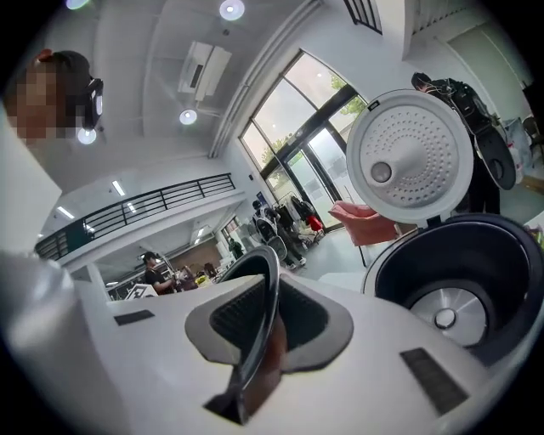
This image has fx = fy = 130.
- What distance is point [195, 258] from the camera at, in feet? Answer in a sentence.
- Relative to the camera, point [195, 258] sits at a depth of 19 feet.
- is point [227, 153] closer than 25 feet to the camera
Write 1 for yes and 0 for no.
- 1
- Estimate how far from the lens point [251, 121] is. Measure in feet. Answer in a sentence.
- Point [251, 121] appears at a camera distance of 12 feet.
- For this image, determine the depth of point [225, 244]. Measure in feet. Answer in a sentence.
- The picture puts point [225, 244] at a depth of 21 feet.
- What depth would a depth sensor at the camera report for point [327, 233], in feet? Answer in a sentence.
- The camera is separated from point [327, 233] by 11 feet.
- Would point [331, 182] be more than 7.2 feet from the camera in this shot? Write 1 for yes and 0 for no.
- 1
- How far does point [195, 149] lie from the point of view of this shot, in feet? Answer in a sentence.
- Looking through the camera, point [195, 149] is about 14 feet away.
